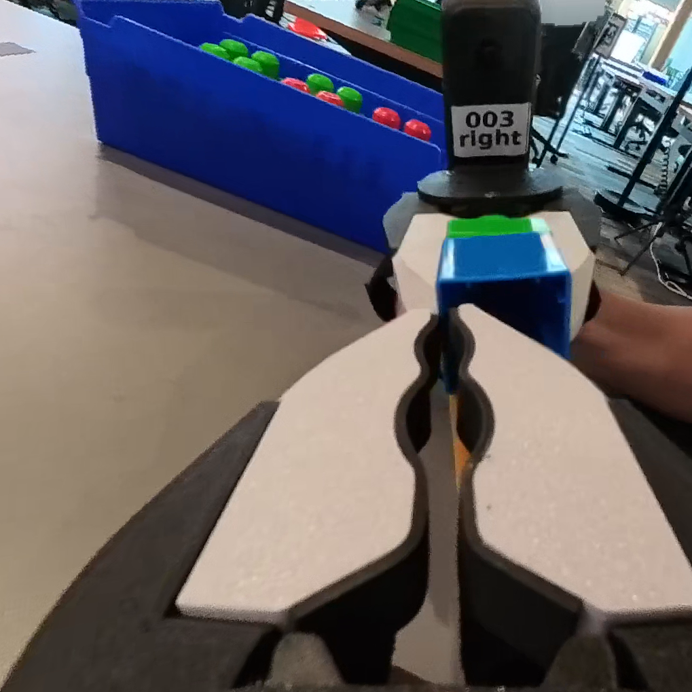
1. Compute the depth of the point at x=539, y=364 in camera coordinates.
about 10 cm
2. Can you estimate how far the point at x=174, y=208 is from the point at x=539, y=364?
about 39 cm
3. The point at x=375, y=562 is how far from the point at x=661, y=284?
about 316 cm
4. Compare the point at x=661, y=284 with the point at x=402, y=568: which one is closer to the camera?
the point at x=402, y=568
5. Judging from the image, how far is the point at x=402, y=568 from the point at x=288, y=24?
about 306 cm
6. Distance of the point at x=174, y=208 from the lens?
about 44 cm
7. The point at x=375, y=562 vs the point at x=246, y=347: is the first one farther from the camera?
nope
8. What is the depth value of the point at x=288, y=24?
about 270 cm
